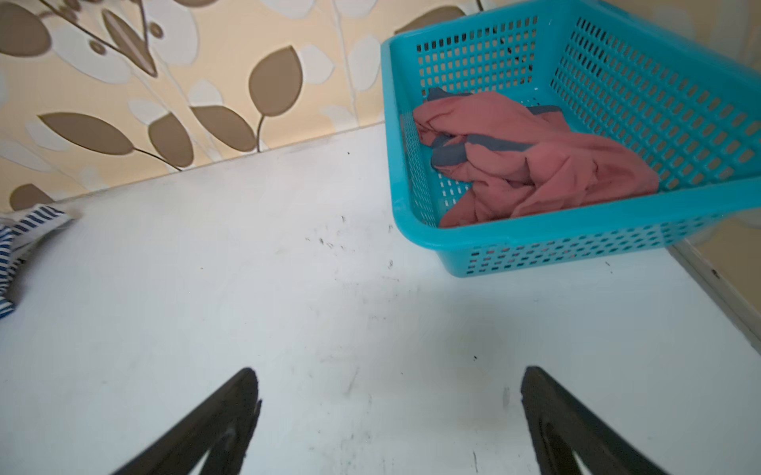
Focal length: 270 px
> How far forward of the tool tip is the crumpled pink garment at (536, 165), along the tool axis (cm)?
16.2 cm.
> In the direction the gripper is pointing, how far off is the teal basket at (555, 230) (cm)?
6.9 cm.
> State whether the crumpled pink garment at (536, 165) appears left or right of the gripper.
Right.
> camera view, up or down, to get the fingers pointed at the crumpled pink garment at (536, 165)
Up.
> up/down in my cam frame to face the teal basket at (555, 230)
Up.
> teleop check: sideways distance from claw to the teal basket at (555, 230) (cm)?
Right: 9.5 cm.
